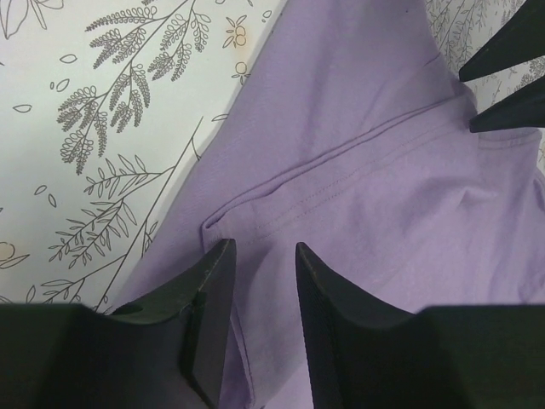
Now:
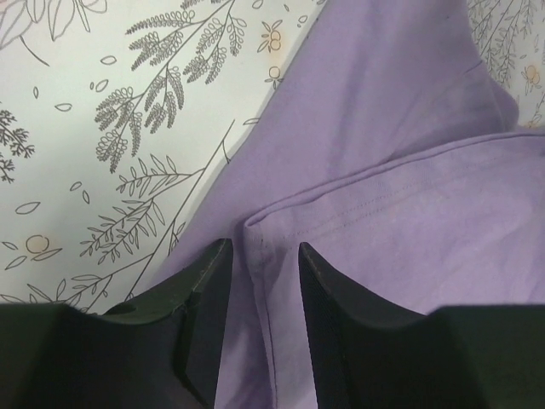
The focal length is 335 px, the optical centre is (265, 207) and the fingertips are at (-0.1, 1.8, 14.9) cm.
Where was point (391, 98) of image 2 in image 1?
[356, 90]
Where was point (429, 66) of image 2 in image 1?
[391, 59]
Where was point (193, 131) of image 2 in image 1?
[161, 129]
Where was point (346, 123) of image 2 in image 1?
[313, 116]
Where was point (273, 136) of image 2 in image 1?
[243, 132]
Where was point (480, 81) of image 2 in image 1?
[439, 74]
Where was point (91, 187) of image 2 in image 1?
[57, 190]
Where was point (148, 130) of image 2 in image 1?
[114, 130]
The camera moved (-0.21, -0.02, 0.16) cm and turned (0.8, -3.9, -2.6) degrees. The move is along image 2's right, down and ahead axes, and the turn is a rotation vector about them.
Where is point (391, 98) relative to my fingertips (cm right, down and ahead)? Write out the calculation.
Same point in image 1: (356, 90)
Lens distortion: small
Without the rotation = (356, 90) rotated by (-0.8, 3.9, 2.6) degrees = (386, 98)
Parallax in x = 386 − 391 = -5 px, too small to triangulate
Estimated depth ≈ 17.6 cm
Right of the camera = (x − centre x) × depth ÷ focal length = (391 − 265) × 17.6 ÷ 335 = 6.6 cm
Down from the camera = (y − centre y) × depth ÷ focal length = (98 − 207) × 17.6 ÷ 335 = -5.7 cm
From the fingertips = (right, down, depth) − fingertips = (6.6, -5.7, 17.6) − (-0.1, 1.8, 14.9) = (6.7, -7.5, 2.7) cm
Between the fingers? no
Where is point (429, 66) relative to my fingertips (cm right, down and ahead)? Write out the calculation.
Same point in image 1: (391, 59)
Lens distortion: small
Without the rotation = (391, 59) rotated by (-0.8, 3.9, 2.6) degrees = (424, 67)
Parallax in x = 424 − 429 = -5 px, too small to triangulate
Estimated depth ≈ 17.9 cm
Right of the camera ≈ 8.9 cm
Down from the camera ≈ -7.6 cm
From the fingertips = (right, down, depth) − fingertips = (8.9, -7.6, 17.9) − (-0.1, 1.8, 14.9) = (9.0, -9.4, 3.0) cm
Between the fingers? no
